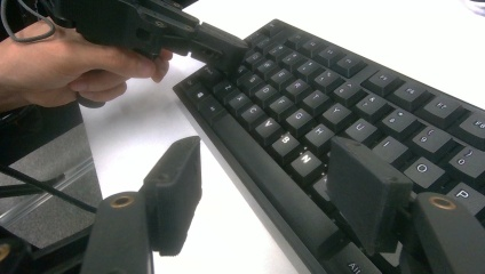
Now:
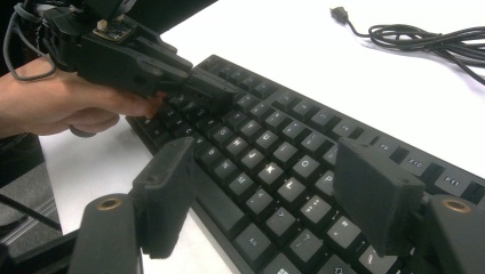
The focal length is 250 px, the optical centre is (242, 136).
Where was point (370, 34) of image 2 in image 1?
out of view
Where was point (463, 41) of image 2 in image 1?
out of view
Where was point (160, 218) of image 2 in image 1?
on the gripper
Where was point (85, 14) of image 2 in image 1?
out of view
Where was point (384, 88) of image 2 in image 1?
out of view
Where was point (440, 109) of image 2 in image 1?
out of view
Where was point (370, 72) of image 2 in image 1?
out of view
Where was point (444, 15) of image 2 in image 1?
out of view
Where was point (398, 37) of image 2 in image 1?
out of view
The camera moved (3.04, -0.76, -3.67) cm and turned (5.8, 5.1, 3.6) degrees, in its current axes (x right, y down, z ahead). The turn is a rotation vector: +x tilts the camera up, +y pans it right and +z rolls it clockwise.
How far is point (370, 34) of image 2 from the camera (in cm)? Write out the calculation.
In image 1: out of view, so can't triangulate
Estimated depth ~ 26.3 cm
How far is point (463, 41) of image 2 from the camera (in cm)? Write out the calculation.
In image 1: out of view, so can't triangulate
Estimated depth ~ 21.7 cm
